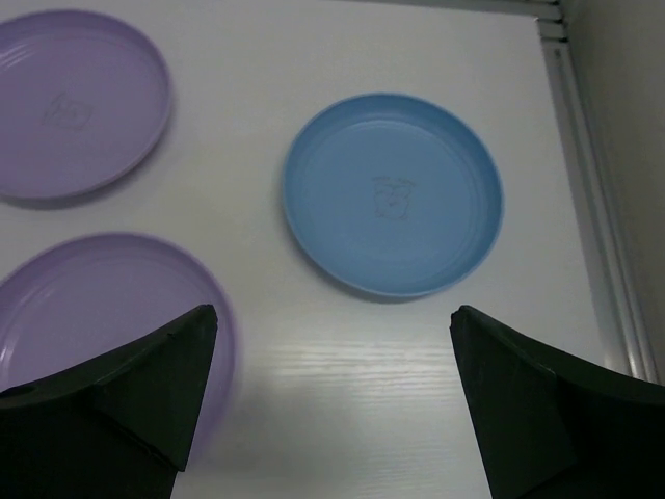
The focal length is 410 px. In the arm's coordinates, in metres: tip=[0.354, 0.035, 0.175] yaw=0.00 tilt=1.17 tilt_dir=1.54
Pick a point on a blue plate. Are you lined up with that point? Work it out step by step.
Blue plate: pixel (393, 198)
Where the gripper would land, going straight down: (321, 354)
Gap right in the picture ≈ 0.067 m
Gap up in the picture ≈ 0.142 m
Picture right, in the arm's axes = (cos(yaw), sin(yaw)) = (cos(0.00), sin(0.00)) = (1.000, 0.000)
Picture up, in the arm's axes = (-sin(yaw), cos(yaw)) = (0.000, 1.000)
Move = gap right × picture right + gap up × picture up = 0.067 × (1.000, 0.000) + 0.142 × (0.000, 1.000) = (0.067, 0.142) m
New position = tip + move = (0.354, 0.035) + (0.067, 0.142) = (0.421, 0.177) m
Length of the move = √(0.067² + 0.142²) = 0.157 m
Lined up (within 0.02 m)? 0.157 ≥ 0.02, so no
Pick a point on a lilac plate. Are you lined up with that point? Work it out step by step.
Lilac plate: pixel (86, 82)
Where the gripper would land, going straight down: (321, 354)
Gap right in the picture ≈ -0.226 m
Gap up in the picture ≈ 0.254 m
Picture right, in the arm's axes = (cos(yaw), sin(yaw)) = (cos(0.00), sin(0.00)) = (1.000, 0.000)
Picture up, in the arm's axes = (-sin(yaw), cos(yaw)) = (0.000, 1.000)
Move = gap right × picture right + gap up × picture up = -0.226 × (1.000, 0.000) + 0.254 × (0.000, 1.000) = (-0.226, 0.254) m
New position = tip + move = (0.354, 0.035) + (-0.226, 0.254) = (0.128, 0.289) m
Length of the move = √((-0.226)² + 0.254²) = 0.340 m
Lined up (within 0.02 m)? 0.340 ≥ 0.02, so no
